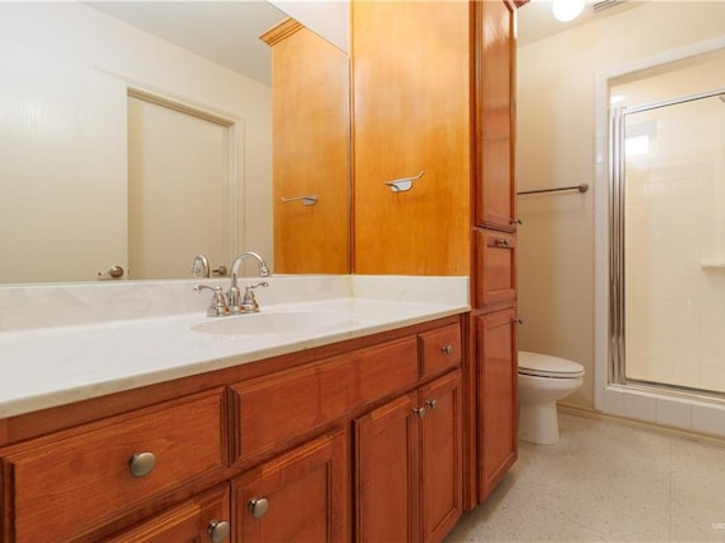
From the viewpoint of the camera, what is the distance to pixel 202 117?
1.19 metres

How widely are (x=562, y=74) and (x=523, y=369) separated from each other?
179 cm

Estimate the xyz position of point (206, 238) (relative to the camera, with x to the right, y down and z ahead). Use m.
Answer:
(-0.49, -0.10, 1.20)

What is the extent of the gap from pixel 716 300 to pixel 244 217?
2677 millimetres

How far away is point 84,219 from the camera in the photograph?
3.12ft

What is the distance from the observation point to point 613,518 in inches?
51.9

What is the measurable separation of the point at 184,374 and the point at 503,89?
1.50 m

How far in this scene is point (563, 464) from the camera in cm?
168

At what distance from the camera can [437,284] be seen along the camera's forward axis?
1.31 m

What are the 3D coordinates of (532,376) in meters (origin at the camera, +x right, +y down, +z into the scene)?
(0.82, 0.51, 1.76)

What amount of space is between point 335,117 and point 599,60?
5.48 feet

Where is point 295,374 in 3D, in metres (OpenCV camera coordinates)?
(-0.12, 0.19, 0.68)

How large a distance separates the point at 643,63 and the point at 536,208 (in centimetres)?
92

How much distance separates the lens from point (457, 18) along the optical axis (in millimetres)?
1270

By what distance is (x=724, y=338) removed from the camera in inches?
81.9

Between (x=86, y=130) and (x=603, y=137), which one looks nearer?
(x=86, y=130)

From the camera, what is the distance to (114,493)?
46 cm

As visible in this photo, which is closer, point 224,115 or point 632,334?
point 224,115

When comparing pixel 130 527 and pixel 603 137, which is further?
pixel 603 137

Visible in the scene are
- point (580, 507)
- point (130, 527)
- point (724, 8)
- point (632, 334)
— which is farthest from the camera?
point (632, 334)

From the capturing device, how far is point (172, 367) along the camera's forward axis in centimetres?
52

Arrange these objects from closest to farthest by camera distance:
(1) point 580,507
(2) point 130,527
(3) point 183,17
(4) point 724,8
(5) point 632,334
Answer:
(2) point 130,527 → (3) point 183,17 → (1) point 580,507 → (4) point 724,8 → (5) point 632,334

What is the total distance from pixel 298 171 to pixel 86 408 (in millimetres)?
1202
